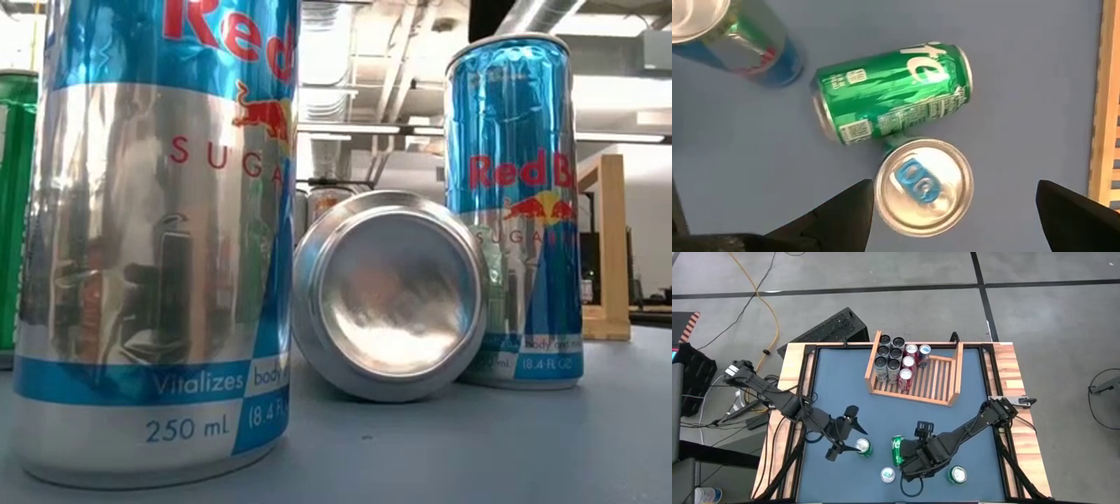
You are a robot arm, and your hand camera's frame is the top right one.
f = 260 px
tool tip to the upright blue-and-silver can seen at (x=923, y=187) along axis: 1.5cm
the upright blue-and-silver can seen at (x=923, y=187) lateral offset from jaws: 1.5cm to the left
